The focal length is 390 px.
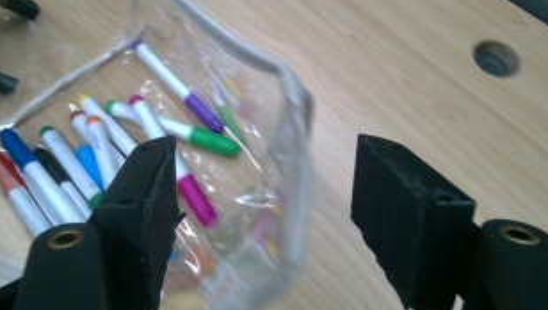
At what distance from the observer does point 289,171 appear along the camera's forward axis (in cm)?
35.6

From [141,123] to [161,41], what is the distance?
0.105 meters

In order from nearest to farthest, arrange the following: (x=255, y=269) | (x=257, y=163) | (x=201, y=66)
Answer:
(x=255, y=269) → (x=257, y=163) → (x=201, y=66)

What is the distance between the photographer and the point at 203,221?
32.0 cm

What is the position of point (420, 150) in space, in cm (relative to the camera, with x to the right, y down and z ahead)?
(13.8, -0.5, 38.4)

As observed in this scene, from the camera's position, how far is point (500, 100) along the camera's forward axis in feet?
1.372

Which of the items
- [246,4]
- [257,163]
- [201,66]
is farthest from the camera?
[246,4]

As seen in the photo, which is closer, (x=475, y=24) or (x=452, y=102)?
(x=452, y=102)

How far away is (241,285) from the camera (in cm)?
31.3

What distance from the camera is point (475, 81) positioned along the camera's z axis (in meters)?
0.425

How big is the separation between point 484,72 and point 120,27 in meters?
0.396

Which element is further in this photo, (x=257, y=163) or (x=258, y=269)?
(x=257, y=163)

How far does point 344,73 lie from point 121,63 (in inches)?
9.15

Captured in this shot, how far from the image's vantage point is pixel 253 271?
31.9cm

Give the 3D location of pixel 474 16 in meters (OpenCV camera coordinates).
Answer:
(0.228, -0.159, 0.462)

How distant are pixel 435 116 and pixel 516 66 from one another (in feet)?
0.398

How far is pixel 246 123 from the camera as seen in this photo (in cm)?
37.4

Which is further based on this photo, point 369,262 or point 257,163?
point 257,163

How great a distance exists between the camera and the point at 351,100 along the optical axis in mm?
398

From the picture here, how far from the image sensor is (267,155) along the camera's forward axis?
1.193ft

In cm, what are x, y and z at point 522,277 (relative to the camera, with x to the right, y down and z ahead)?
(3.6, 1.8, 6.2)

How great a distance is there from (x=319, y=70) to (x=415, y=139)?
117mm

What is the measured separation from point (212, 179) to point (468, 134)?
0.253m
